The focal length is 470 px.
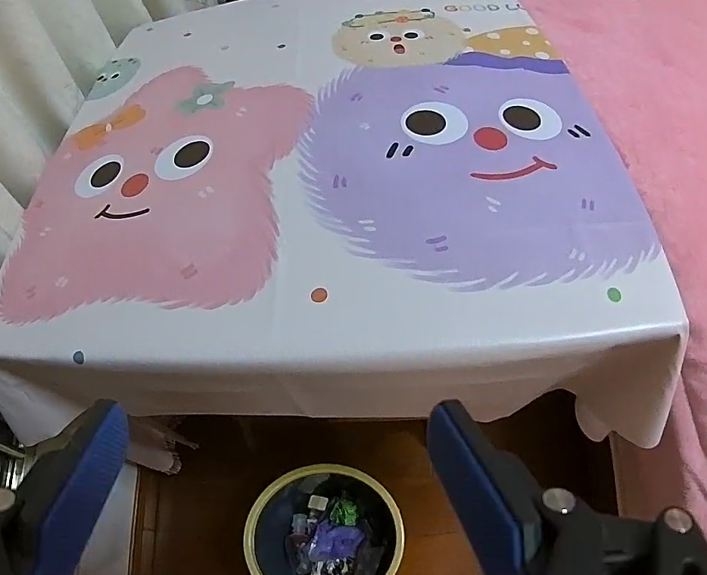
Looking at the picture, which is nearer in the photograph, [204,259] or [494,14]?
[204,259]

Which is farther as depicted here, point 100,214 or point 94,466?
point 100,214

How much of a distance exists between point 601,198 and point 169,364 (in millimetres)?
389

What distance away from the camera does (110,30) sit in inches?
25.60

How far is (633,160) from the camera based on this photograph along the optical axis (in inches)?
22.18

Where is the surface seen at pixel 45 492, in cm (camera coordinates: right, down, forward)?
(-5.9, 4.1, 7.0)

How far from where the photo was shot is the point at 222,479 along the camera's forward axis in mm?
892

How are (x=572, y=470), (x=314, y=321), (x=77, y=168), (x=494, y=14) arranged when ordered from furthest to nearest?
(x=572, y=470) > (x=494, y=14) > (x=77, y=168) > (x=314, y=321)

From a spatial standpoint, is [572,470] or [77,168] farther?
[572,470]

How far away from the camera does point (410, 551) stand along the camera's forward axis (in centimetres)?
79.5

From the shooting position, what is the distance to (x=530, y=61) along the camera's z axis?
1.567ft

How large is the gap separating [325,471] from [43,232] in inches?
20.31

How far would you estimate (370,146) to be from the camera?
426mm

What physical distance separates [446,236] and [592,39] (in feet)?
2.309

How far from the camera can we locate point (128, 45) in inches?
25.71

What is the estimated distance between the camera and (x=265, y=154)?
438 mm

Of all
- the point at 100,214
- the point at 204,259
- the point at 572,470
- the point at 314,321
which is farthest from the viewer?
the point at 572,470

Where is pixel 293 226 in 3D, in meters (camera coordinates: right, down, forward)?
(-0.050, -0.052, 0.387)

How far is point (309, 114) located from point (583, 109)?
0.973 feet

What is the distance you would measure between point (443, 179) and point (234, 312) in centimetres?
21.0

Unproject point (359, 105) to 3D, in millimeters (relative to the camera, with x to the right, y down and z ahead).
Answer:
(11, -189, 461)

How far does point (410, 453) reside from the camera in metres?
0.899

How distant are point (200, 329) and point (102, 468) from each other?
0.858ft
